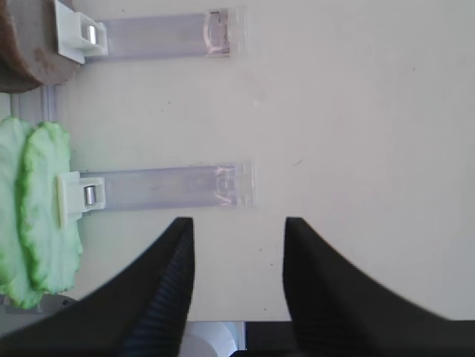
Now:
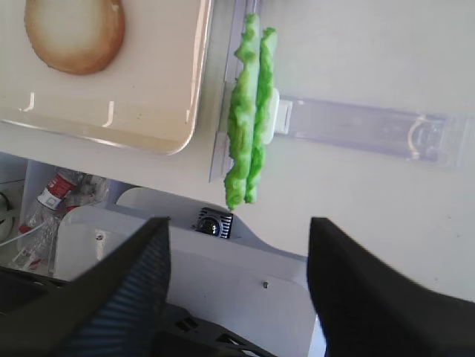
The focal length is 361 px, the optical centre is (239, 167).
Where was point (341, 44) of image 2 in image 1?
[134, 118]
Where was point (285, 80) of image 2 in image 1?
[91, 158]
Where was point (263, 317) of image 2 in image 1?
out of view
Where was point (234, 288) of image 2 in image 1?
out of view
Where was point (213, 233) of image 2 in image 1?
hidden
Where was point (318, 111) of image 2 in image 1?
[129, 180]
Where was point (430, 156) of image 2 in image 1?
[232, 200]
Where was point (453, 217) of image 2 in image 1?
[265, 249]
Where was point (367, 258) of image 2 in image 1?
on the gripper
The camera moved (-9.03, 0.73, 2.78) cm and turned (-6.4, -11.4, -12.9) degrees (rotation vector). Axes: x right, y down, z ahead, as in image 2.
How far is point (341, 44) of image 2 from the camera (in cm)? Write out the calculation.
Match in image 1: (134, 118)
Lens distortion: small
Corrected for the turn = (134, 118) rotated by (6.4, 11.4, 12.9) degrees = (224, 64)
Disparity in x = 224 - 341 = -117 px
Pixels from centre = 224 - 239 = -15 px
Depth = (focal length × move right - pixels from centre × move ahead) / disparity = (361 × (-9.03) - (-15) × 2.78) / (-117) = (-3259.83 - (-41.7)) / (-117) = -3218.13 / (-117) = 27.5 cm
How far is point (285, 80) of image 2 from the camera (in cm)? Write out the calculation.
Match in image 1: (91, 158)
Lens distortion: small
Corrected for the turn = (91, 158) rotated by (6.4, 11.4, 12.9) degrees = (177, 96)
Disparity in x = 177 - 285 = -108 px
Pixels from centre = 177 - 239 = -62 px
Depth = (focal length × move right - pixels from centre × move ahead) / disparity = (361 × (-9.03) - (-62) × 2.78) / (-108) = (-3259.83 - (-172.36)) / (-108) = -3087.47 / (-108) = 28.6 cm
